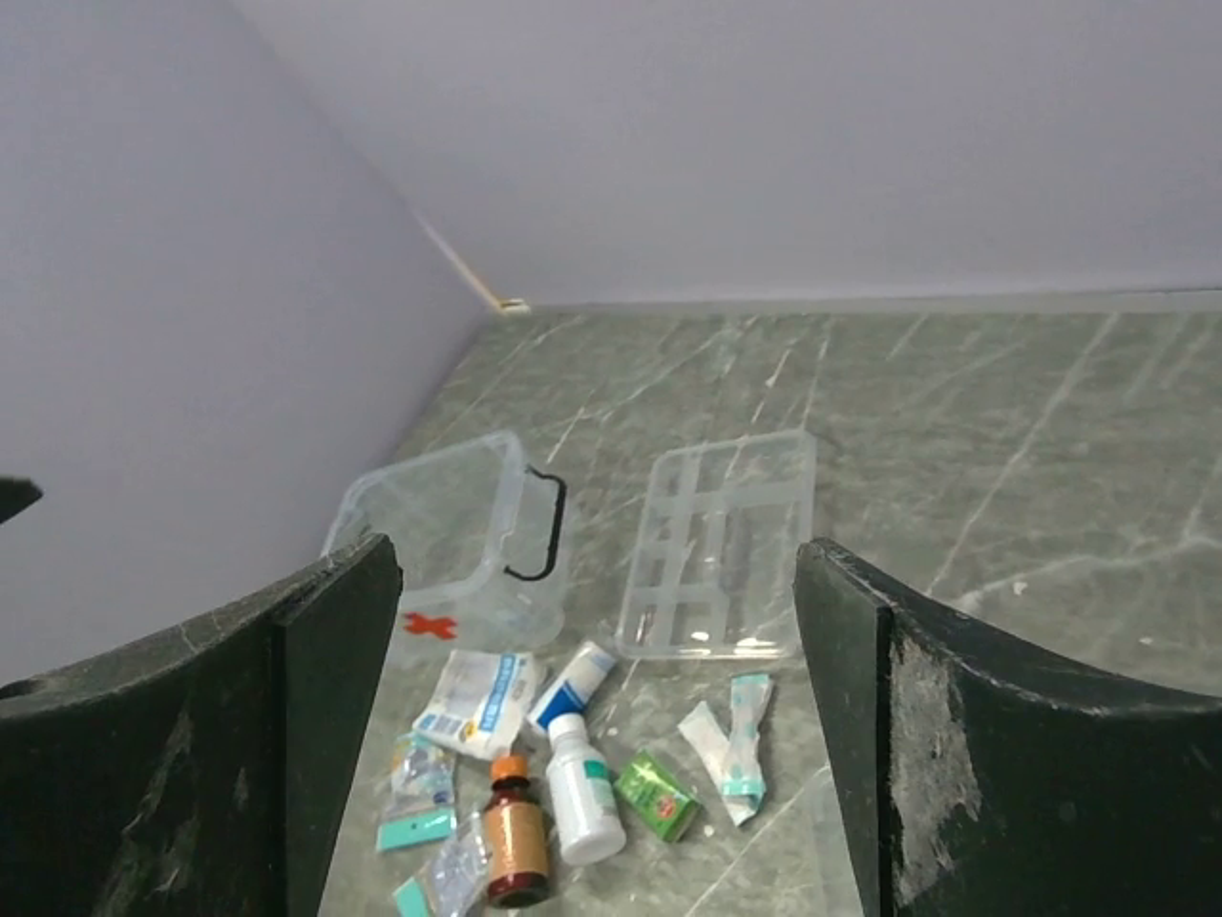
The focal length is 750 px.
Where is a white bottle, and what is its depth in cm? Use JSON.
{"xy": [579, 782], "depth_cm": 53.2}
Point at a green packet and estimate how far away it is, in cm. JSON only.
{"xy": [669, 807], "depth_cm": 51.1}
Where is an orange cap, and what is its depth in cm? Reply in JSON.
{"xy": [510, 765], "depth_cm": 58.1}
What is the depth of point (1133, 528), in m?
0.49
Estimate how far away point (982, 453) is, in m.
0.58
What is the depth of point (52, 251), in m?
0.72
